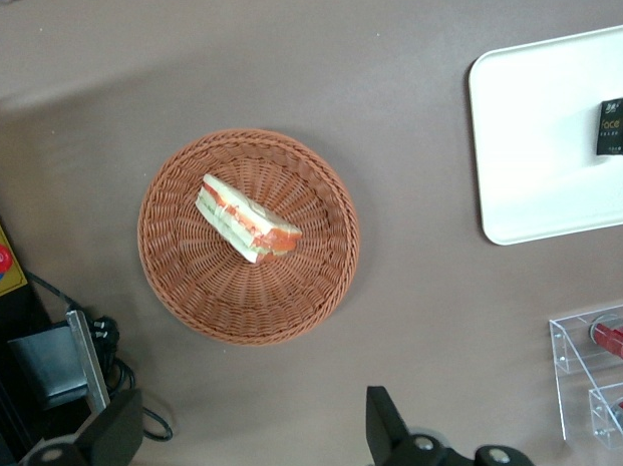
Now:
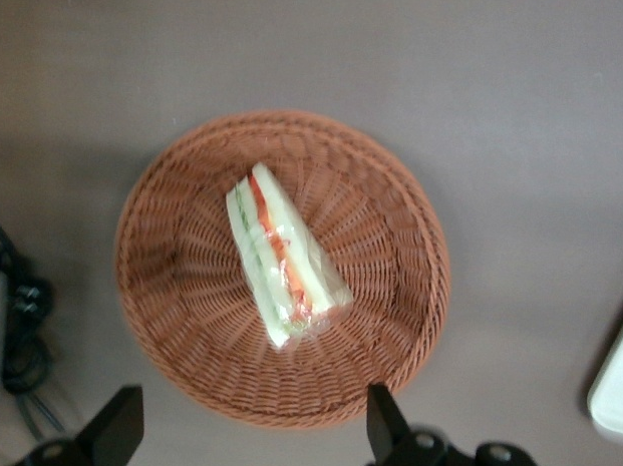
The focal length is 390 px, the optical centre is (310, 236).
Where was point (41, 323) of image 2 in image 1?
[116, 347]
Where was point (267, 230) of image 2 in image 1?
[223, 206]
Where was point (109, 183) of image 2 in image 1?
[121, 233]
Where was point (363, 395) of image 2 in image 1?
[334, 288]
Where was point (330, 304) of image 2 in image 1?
[272, 226]
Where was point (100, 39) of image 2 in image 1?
[80, 146]
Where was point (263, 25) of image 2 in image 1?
[172, 94]
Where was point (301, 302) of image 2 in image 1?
[255, 231]
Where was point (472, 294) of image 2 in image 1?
[377, 197]
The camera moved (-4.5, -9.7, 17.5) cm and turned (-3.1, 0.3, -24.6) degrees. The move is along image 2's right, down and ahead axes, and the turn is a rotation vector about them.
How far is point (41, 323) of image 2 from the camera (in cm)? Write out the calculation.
Match in image 1: (116, 347)
Lens distortion: small
Corrected for the turn = (116, 347) rotated by (3.1, -0.3, 24.6) degrees = (91, 235)
Parallax in y = 235 - 323 = -88 px
Pixels from centre = 235 - 236 = -1 px
Depth = (focal length * move down - pixels from centre * move ahead) / parallax = (390 * (-9.7) - (-1) * 17.5) / (-88) = (-3783 - (-17.5)) / (-88) = -3765.5 / (-88) = 42.8 cm
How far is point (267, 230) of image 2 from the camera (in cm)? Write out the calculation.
Match in image 1: (223, 206)
Lens distortion: small
Corrected for the turn = (223, 206) rotated by (3.1, -0.3, 24.6) degrees = (245, 151)
Parallax in y = 151 - 230 = -79 px
Pixels from centre = 151 - 236 = -85 px
Depth = (focal length * move down - pixels from centre * move ahead) / parallax = (390 * (-9.7) - (-85) * 17.5) / (-79) = (-3783 - (-1487.5)) / (-79) = -2295.5 / (-79) = 29.1 cm
